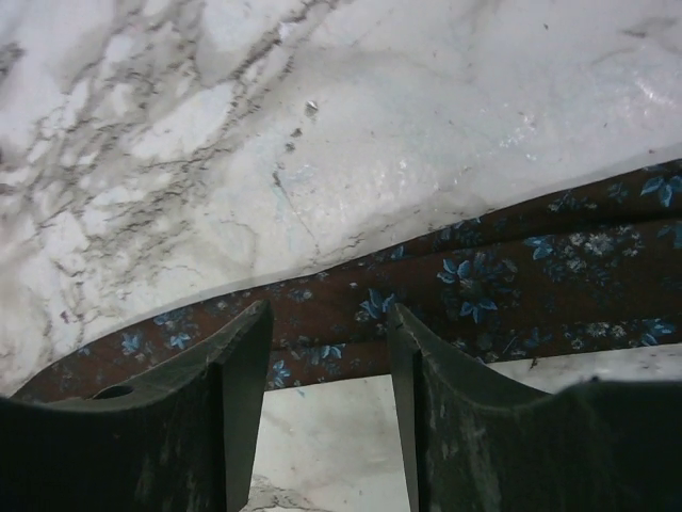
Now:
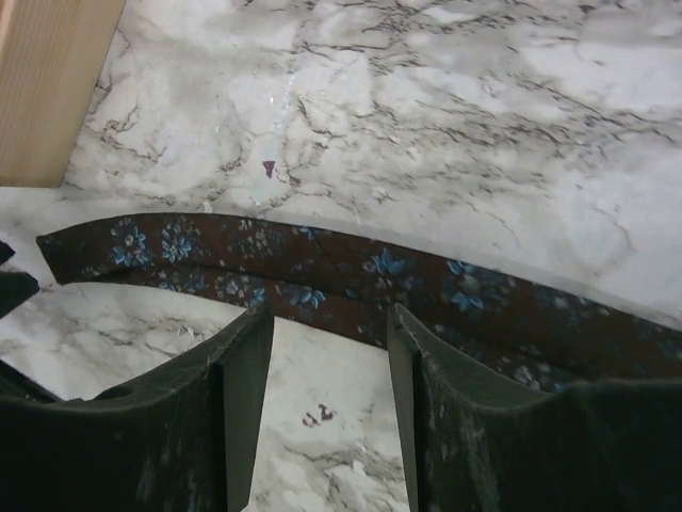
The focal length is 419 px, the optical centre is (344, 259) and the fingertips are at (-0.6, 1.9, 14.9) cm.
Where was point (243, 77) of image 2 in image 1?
[24, 266]
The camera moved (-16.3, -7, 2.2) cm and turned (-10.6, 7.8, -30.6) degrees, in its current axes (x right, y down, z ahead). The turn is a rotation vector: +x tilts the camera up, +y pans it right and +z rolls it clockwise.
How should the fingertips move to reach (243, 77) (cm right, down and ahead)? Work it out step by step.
Match in image 1: (24, 266)
Lens distortion: small
Without the rotation = (24, 266) rotated by (10.6, -7.8, 30.6) degrees = (-24, -26)
Parallax in x = -24 - 243 = -267 px
Pixels from centre = -24 - 344 = -368 px
Depth = (focal length * move right - pixels from centre * move ahead) / parallax = (419 * (-16.3) - (-368) * 2.2) / (-267) = (-6829.7 - (-809.6)) / (-267) = -6020.1 / (-267) = 22.5 cm
Right of the camera = (x - centre x) * depth / focal length = (243 - 344) * 22.5 / 419 = -5.4 cm
Down from the camera = (y - centre y) * depth / focal length = (77 - 259) * 22.5 / 419 = -9.8 cm
From the fingertips = (right, down, depth) - fingertips = (-5.4, -9.8, 22.5) - (-0.6, 1.9, 14.9) = (-4.8, -11.7, 7.6) cm
Between the fingers? no
